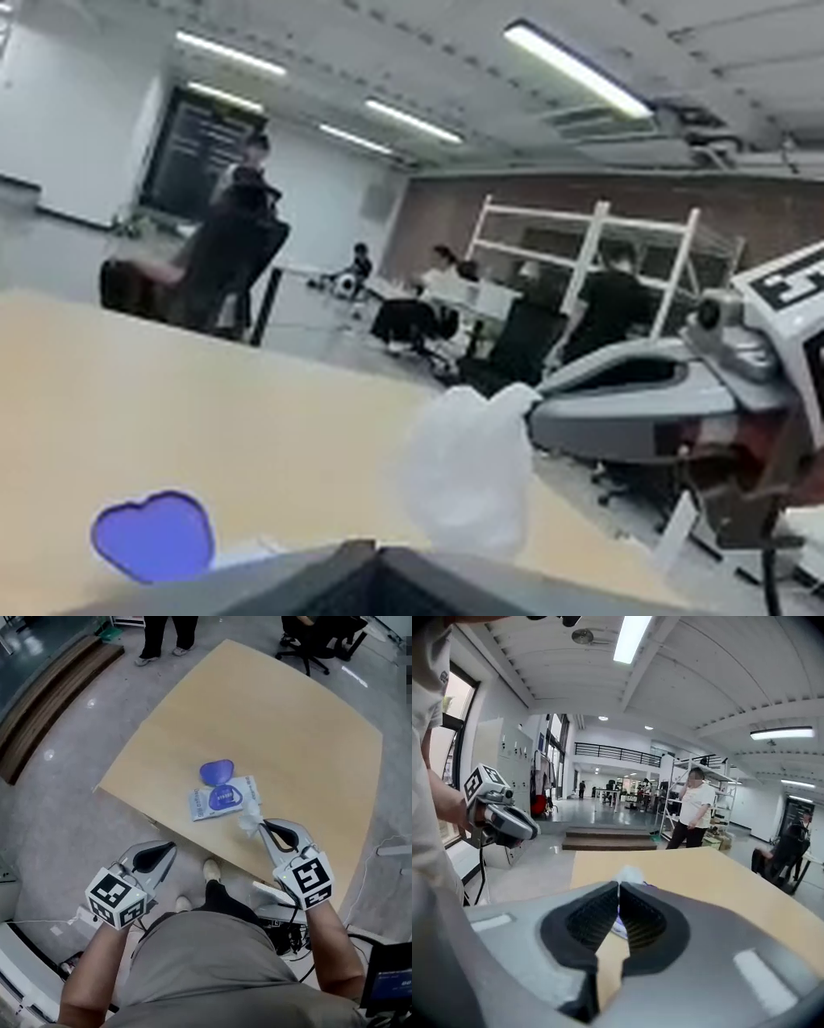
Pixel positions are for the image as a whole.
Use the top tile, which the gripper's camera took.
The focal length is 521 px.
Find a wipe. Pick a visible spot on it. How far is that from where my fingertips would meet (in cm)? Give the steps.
Where the fingertips would meet: at (408, 533), depth ~ 11.0 cm
Wipe: at (471, 471), depth ~ 26.4 cm
Ahead = object depth - fingertip depth = 26.4 - 11.0 = 15.4 cm
Right of the fingertips ~ 4.4 cm
Down from the fingertips ~ 4.1 cm
Straight-line distance = sqrt(ahead**2 + right**2 + down**2) = sqrt(15.4**2 + 4.4**2 + 4.1**2) = 16.5 cm
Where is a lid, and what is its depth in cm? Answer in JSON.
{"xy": [154, 538], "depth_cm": 37.1}
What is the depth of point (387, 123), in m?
5.616
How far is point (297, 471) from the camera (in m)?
0.675
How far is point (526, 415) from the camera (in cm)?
26.1
